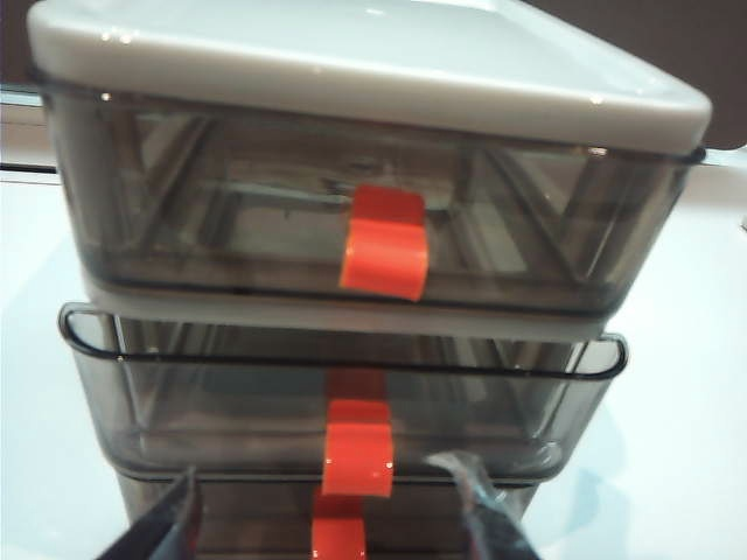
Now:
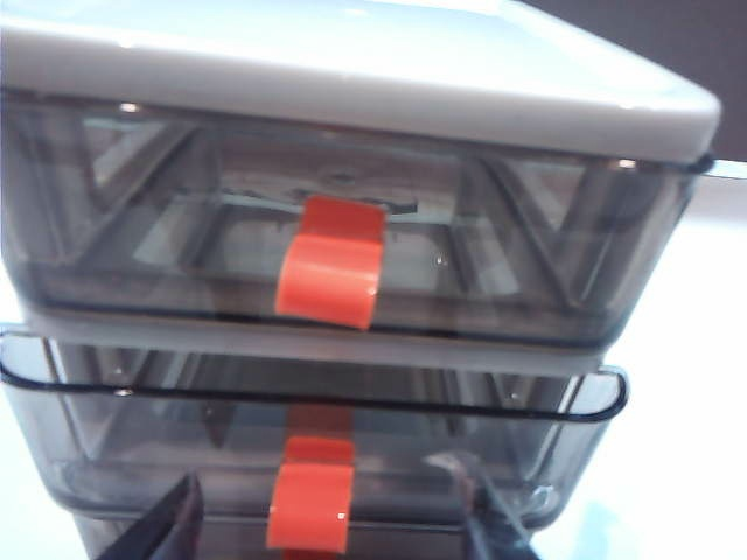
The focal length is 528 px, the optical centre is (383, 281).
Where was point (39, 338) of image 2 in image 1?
[101, 315]
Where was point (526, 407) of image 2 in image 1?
[535, 369]
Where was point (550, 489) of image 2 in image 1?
[554, 444]
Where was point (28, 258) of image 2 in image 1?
[99, 242]
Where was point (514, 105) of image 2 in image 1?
[531, 105]
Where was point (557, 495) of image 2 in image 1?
[560, 450]
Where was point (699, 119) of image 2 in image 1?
[695, 117]
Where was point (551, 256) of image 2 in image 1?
[560, 237]
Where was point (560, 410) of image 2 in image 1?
[567, 370]
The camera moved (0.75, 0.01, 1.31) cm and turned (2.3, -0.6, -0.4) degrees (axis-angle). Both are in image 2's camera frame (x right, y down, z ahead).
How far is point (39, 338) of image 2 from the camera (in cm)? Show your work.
Same point in image 1: (101, 315)
Lens distortion: small
Without the rotation = (101, 315) rotated by (-2.3, 0.6, 0.4) degrees = (107, 334)
Shift in x = 107 − 39 = 68 px
Pixels from centre = 107 − 383 = -276 px
Depth = (focal length × move right − pixels from centre × move ahead) ÷ shift = (528 × 0.75 − (-276) × 1.31) ÷ 68 = (396 − (-361.56)) ÷ 68 = 757.56 ÷ 68 = 11.1 cm
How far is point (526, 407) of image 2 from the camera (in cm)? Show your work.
Same point in image 1: (535, 369)
Lens distortion: small
Without the rotation = (535, 369) rotated by (-2.3, 0.6, 0.4) degrees = (541, 392)
Shift in x = 541 − 526 = 15 px
Pixels from centre = 541 − 383 = 158 px
Depth = (focal length × move right − pixels from centre × move ahead) ÷ shift = (528 × 0.75 − 158 × 1.31) ÷ 15 = (396 − 206.98) ÷ 15 = 189.02 ÷ 15 = 12.6 cm
